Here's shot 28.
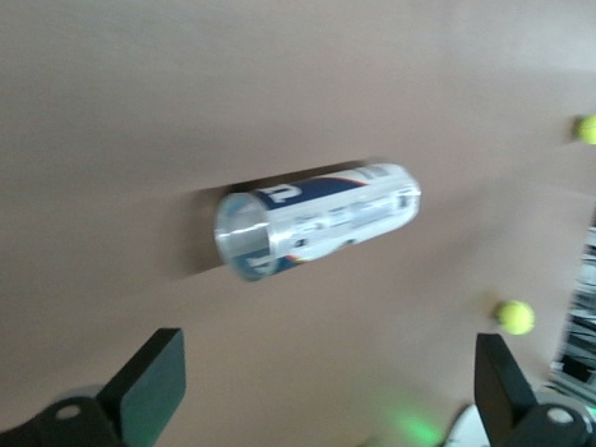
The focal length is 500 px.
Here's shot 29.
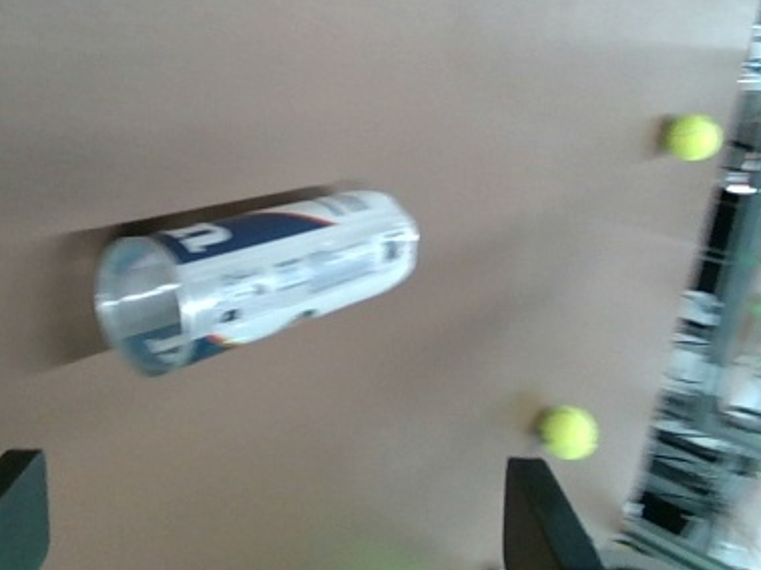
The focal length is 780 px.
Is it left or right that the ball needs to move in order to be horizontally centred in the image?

left

